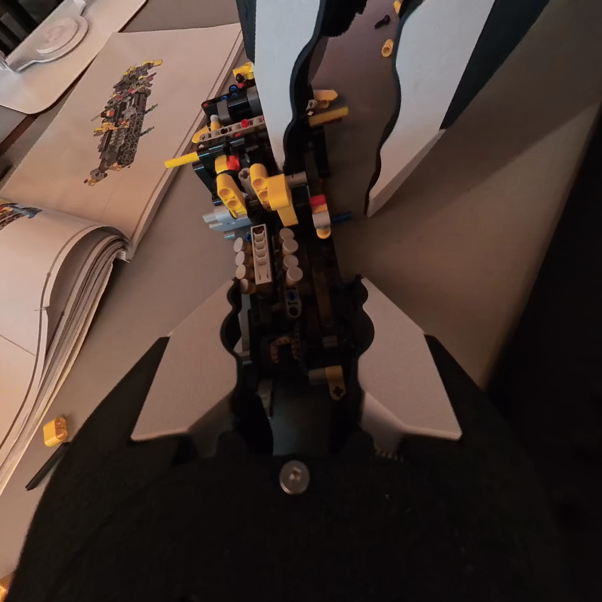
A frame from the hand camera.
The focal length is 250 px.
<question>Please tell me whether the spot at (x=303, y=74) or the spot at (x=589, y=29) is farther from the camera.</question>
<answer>the spot at (x=589, y=29)</answer>
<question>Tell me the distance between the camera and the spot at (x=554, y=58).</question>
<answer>17.5 centimeters</answer>
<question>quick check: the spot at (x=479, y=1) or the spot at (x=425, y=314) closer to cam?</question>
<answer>the spot at (x=479, y=1)</answer>
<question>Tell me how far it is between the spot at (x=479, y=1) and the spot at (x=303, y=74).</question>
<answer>6.8 centimeters</answer>
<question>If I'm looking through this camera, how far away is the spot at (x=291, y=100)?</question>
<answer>11.8 centimeters</answer>
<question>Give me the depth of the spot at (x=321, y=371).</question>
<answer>11.9 centimeters</answer>
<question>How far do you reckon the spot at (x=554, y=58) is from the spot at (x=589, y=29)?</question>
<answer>3.4 centimeters</answer>
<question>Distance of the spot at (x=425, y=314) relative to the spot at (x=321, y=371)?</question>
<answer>6.8 centimeters</answer>
